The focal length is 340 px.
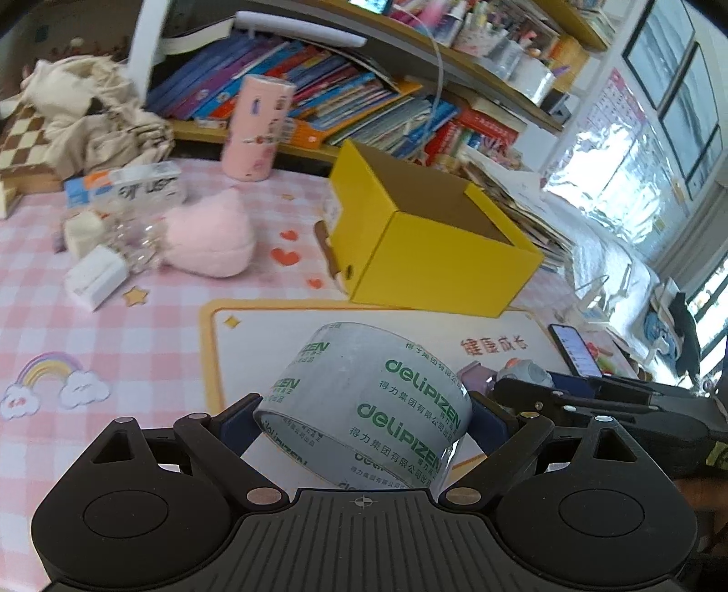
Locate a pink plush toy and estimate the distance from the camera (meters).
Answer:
(209, 242), 0.273 meters

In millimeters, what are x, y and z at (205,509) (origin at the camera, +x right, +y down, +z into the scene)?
(-30, 37, 52)

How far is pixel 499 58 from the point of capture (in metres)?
0.50

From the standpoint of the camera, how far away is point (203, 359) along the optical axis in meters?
0.25

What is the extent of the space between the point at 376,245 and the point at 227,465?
10.90 inches

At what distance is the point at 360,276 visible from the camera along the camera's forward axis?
0.35m

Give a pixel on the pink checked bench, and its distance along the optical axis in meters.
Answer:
(136,328), 0.239 meters

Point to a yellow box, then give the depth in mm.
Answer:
[428,246], 338 mm

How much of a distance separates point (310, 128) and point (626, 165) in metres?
1.74

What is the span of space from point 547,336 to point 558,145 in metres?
0.56

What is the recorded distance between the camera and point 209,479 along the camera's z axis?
2.61 inches

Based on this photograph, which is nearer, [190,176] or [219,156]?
[190,176]

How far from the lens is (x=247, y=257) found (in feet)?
1.00

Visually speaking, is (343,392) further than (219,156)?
No

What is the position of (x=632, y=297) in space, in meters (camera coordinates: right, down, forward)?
(1.555, -0.099, 1.534)

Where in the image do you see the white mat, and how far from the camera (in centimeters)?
[410,324], 38.7 centimeters

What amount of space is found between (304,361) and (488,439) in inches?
2.86

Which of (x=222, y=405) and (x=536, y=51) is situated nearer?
(x=222, y=405)

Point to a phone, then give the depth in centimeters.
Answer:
(576, 351), 49.6 centimeters

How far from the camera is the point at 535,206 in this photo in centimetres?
71.6

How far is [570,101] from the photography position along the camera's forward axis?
0.64m

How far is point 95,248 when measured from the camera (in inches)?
9.37
